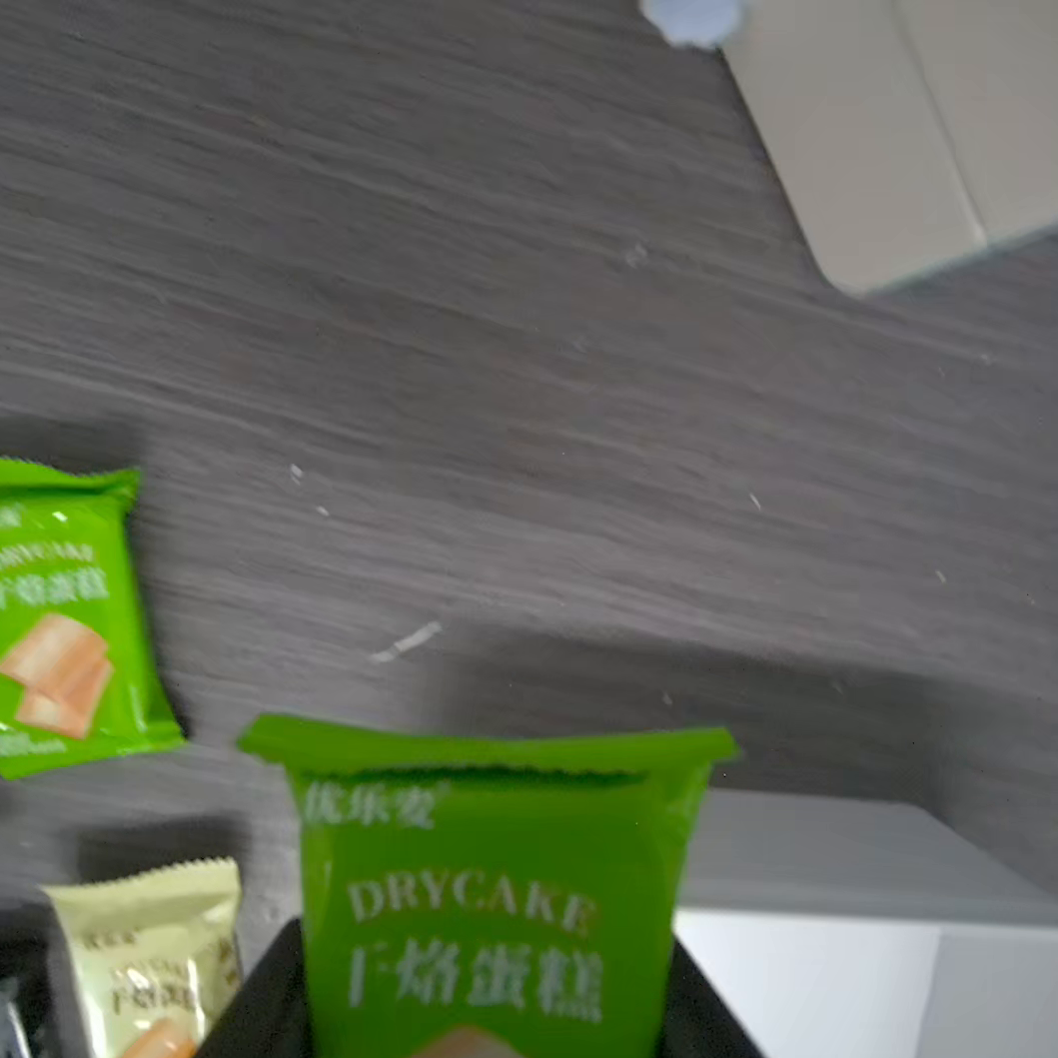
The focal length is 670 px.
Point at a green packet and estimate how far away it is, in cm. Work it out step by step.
Position in the image: (74, 692)
Edge pixels: (30, 462), (88, 760)
Size in the image = sqrt((88 - 30)^2 + (760 - 462)^2) = 304 px
Real size ≈ 7.7 cm
Distance = focal length * real size / size in the image = 670 * 7.7 / 304 = 17.0 cm
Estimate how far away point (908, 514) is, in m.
0.205
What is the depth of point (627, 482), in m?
0.197
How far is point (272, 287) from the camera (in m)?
0.182
